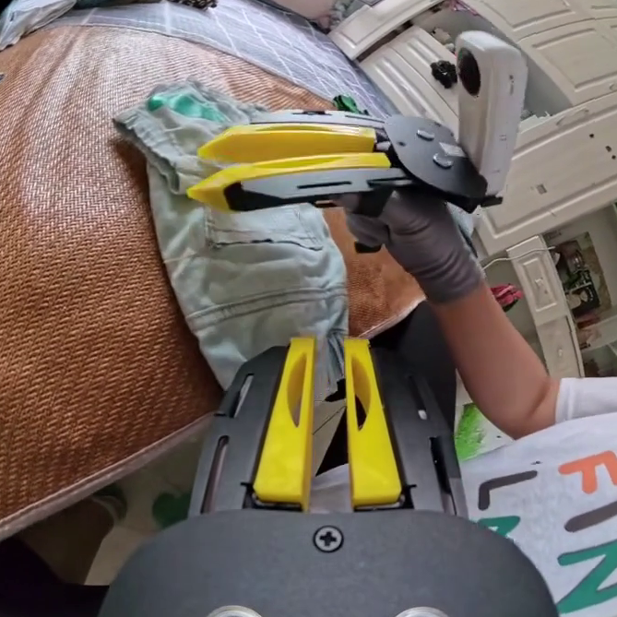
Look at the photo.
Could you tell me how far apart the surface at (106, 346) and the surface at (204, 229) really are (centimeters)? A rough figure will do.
approximately 13 cm
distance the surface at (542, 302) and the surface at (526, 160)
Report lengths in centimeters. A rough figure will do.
approximately 86 cm
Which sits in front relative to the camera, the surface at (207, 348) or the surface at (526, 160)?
the surface at (207, 348)
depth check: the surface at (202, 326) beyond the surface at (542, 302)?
no
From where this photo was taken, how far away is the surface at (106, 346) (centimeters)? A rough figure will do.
approximately 16 cm
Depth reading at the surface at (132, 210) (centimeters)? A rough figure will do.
approximately 20 cm
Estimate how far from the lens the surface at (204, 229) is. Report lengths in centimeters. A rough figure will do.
approximately 23 cm
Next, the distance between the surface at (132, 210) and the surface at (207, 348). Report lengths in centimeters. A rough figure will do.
approximately 15 cm
